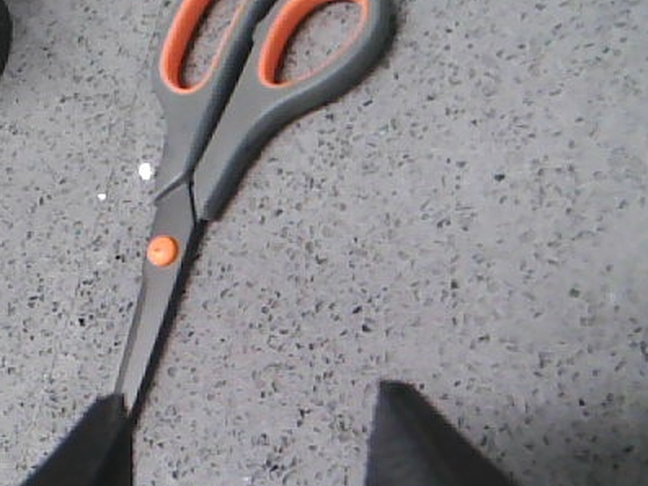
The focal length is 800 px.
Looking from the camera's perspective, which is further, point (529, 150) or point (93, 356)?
point (93, 356)

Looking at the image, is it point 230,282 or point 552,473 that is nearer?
point 552,473

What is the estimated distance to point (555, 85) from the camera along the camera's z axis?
0.780 ft

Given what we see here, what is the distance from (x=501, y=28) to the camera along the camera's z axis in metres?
0.250

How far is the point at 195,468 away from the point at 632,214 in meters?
0.139

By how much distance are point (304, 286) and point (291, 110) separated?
0.189 ft

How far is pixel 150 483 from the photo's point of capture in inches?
9.20

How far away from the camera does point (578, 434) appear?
20.5 centimetres

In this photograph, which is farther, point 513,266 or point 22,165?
point 22,165

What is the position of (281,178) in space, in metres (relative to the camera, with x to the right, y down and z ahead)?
(-0.014, -0.021, 0.255)

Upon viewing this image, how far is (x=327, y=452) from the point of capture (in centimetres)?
22.2

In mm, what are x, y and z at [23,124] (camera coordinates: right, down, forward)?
(-115, -45, 298)

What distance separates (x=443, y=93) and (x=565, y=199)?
5.0 centimetres

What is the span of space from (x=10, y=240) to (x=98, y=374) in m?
0.066

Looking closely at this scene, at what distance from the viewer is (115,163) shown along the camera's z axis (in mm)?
278

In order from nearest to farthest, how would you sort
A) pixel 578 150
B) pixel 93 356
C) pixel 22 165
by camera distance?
pixel 578 150, pixel 93 356, pixel 22 165

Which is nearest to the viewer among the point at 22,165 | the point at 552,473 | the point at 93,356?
the point at 552,473

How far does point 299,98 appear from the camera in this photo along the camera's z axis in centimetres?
25.2

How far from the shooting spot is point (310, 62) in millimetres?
266

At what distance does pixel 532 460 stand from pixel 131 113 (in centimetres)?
17.5

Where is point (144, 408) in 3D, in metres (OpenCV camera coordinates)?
(-0.055, 0.051, 0.242)

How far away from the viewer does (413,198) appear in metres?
0.239

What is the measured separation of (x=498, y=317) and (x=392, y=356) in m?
0.030
